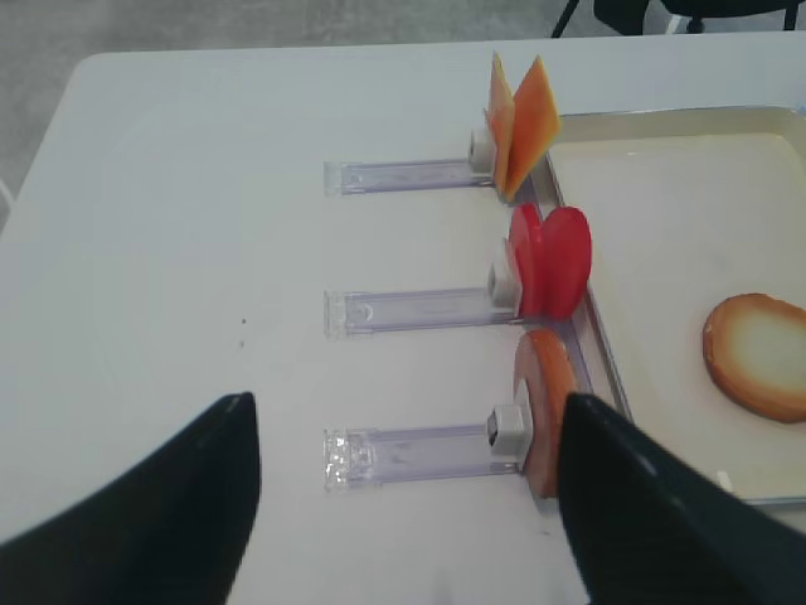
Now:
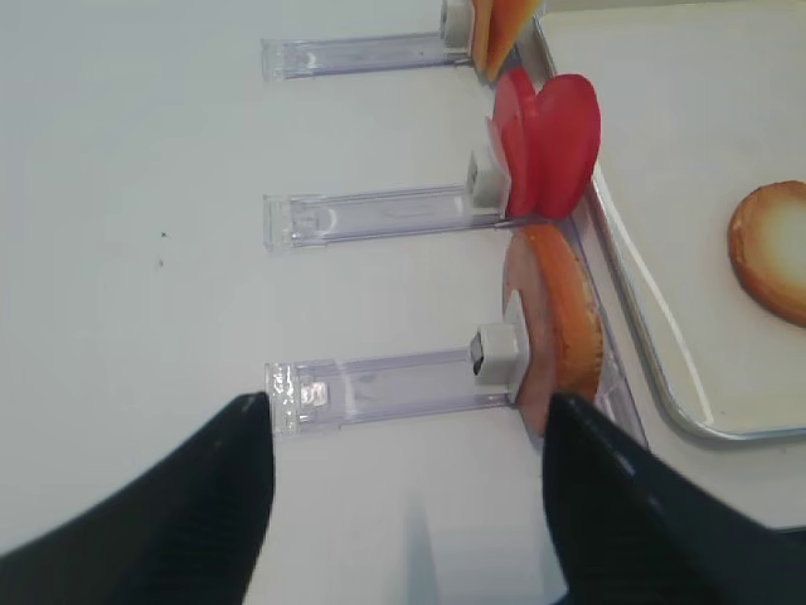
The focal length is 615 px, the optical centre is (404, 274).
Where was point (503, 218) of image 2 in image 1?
[516, 316]
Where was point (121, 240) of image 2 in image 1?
[210, 325]
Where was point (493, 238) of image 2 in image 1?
[507, 333]
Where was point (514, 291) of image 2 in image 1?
[522, 380]
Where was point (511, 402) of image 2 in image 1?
[520, 470]
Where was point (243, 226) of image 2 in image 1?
[307, 316]
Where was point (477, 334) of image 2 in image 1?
[493, 412]
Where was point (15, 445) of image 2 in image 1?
hidden
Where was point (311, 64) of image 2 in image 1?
[362, 184]
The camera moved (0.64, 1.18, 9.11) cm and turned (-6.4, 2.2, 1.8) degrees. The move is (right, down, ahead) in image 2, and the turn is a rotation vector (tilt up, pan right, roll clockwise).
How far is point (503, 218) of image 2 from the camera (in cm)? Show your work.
Same point in image 1: (516, 316)
Lens distortion: small
Without the rotation = (516, 316) rotated by (6.4, -2.2, -1.8) degrees = (492, 244)
Parallax in y = 244 - 218 = 26 px
Pixels from centre = 244 - 274 = -30 px
Depth = (focal length * move down - pixels from centre * move ahead) / parallax = (615 * 1.18 - (-30) * 9.11) / 26 = (725.7 - (-273.3)) / 26 = 999 / 26 = 38.4 cm
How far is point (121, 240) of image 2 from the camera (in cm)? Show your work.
Same point in image 1: (210, 325)
Lens distortion: small
Without the rotation = (210, 325) rotated by (6.4, -2.2, -1.8) degrees = (185, 263)
Parallax in x = 185 - 121 = 64 px
Pixels from centre = 185 - 404 = -219 px
Depth = (focal length * move right - pixels from centre * move ahead) / parallax = (615 * 0.64 - (-219) * 9.11) / 64 = (393.6 - (-1995.09)) / 64 = 2388.69 / 64 = 37.3 cm
